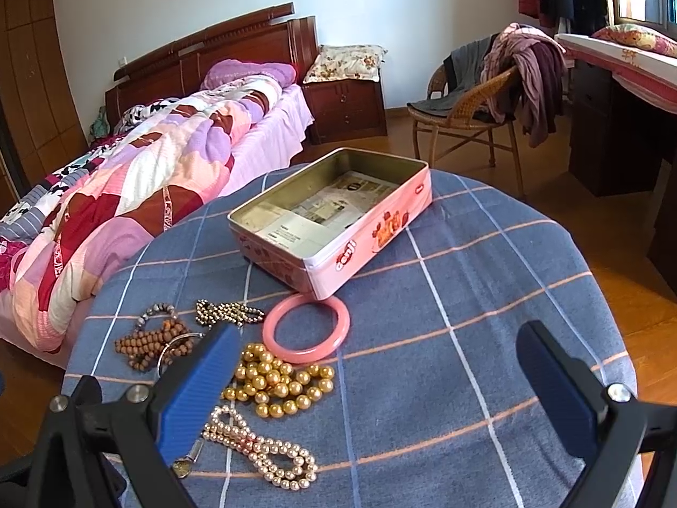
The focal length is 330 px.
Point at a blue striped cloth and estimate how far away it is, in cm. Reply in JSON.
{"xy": [435, 446], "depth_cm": 17.3}
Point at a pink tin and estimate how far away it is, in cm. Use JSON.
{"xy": [318, 224], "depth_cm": 38.4}
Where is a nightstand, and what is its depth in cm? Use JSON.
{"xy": [345, 108], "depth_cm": 212.2}
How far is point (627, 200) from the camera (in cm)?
129.3
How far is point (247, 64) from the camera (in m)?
1.882
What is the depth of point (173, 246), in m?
0.393
